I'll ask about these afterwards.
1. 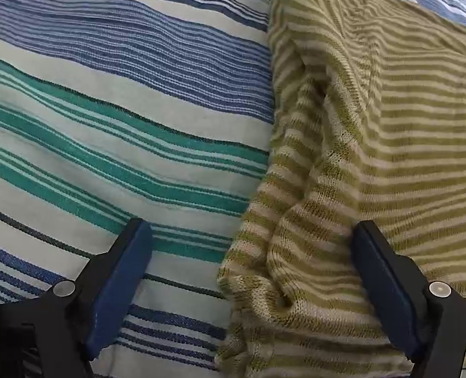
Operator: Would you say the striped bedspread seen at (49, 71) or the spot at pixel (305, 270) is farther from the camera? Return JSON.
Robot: {"estimate": "striped bedspread seen at (49, 71)"}
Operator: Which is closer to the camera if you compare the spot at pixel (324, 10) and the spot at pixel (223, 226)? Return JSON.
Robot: {"estimate": "spot at pixel (223, 226)"}
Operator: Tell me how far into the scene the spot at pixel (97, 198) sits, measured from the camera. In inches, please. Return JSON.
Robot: {"estimate_in": 3.9}
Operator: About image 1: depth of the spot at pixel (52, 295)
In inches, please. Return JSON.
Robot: {"estimate_in": 2.7}
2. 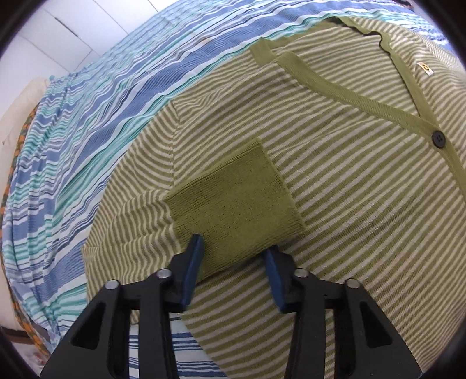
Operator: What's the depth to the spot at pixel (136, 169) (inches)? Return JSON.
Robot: {"estimate_in": 7.0}
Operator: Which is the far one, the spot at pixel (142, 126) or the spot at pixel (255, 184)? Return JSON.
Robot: {"estimate": "spot at pixel (142, 126)"}
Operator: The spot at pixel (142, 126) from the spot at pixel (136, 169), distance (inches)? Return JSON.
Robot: {"estimate_in": 2.7}
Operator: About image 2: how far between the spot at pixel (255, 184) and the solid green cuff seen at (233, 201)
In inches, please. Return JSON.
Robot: {"estimate_in": 0.7}
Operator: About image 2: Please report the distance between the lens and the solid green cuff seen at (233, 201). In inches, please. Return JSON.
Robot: {"estimate_in": 4.7}
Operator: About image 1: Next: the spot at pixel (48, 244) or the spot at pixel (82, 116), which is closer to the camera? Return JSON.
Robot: {"estimate": "spot at pixel (48, 244)"}
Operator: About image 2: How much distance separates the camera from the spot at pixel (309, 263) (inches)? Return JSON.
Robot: {"estimate_in": 3.6}
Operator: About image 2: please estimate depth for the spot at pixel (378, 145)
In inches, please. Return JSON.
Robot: {"estimate_in": 3.6}
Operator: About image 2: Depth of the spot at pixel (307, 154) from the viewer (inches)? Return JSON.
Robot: {"estimate_in": 4.5}
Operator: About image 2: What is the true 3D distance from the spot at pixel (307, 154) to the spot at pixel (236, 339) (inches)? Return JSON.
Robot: {"estimate_in": 5.3}
